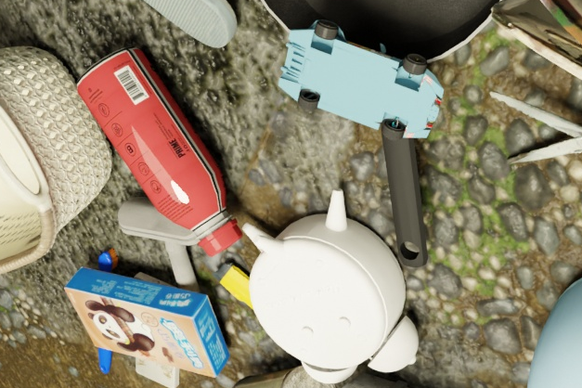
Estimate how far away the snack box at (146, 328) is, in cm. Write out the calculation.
Edge pixels: (69, 299), (224, 340)
Real size across the view ≈ 15.7 cm
Size in pixels = √((224 − 69)² + (340 − 299)²) = 160 px
Focal length ≈ 850 px
Distance from the camera = focal length × real size / size in pixels = 850 × 15.7 / 160 = 83.4 cm
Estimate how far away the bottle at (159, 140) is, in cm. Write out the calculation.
Edge pixels: (102, 59), (227, 249)
Real size across the view ≈ 18.7 cm
Size in pixels = √((227 − 102)² + (249 − 59)²) = 227 px
Distance from the camera = focal length × real size / size in pixels = 850 × 18.7 / 227 = 70.0 cm
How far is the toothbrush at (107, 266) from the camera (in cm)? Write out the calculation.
Edge pixels: (107, 249), (107, 374)
Real size across the view ≈ 13.3 cm
Size in pixels = 374 − 249 = 125 px
Distance from the camera = focal length × real size / size in pixels = 850 × 13.3 / 125 = 90.4 cm
